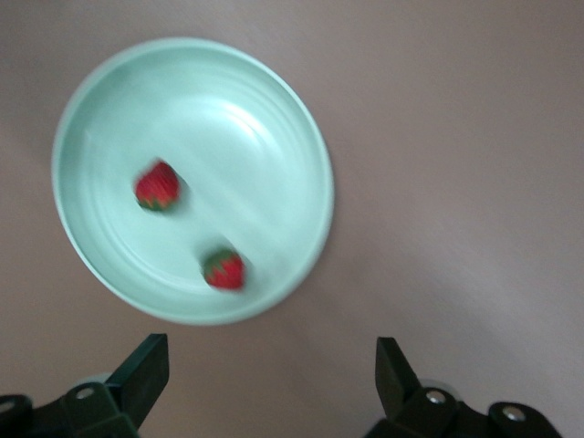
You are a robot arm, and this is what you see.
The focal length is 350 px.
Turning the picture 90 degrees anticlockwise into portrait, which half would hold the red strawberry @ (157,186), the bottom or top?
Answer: Bottom.
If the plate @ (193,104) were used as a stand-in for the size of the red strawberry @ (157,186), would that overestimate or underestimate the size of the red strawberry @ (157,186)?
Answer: Overestimate.
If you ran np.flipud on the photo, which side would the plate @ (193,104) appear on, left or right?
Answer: Left.
